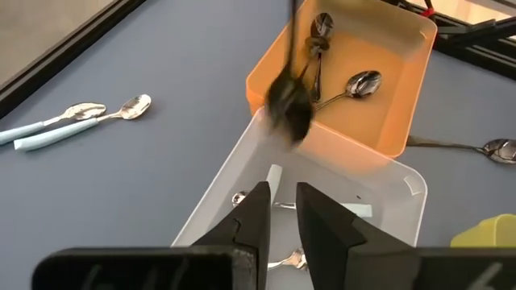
How close are the fingertips to the light-blue-handled spoon located at (137,105), distance-wise, in millimetres? No need to be exact. Answer in a sentence.
=> The separation between the fingertips and the light-blue-handled spoon located at (137,105) measures 291 millimeters.
How far away is the dark-handled spoon located at (498,149) from the hand's fingertips, in millimetres? No need to be exact. Answer in a sentence.
=> The distance from the fingertips to the dark-handled spoon located at (498,149) is 386 millimeters.
